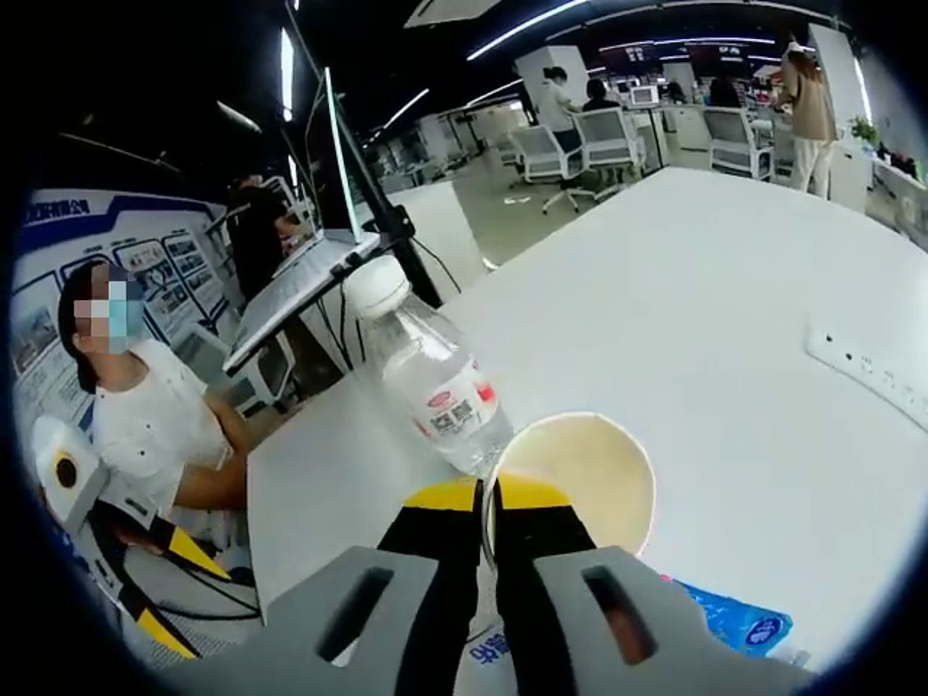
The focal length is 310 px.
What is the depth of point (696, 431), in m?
0.179
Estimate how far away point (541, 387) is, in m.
0.276
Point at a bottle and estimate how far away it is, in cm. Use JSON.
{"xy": [427, 366], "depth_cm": 15.4}
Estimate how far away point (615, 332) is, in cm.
29.1
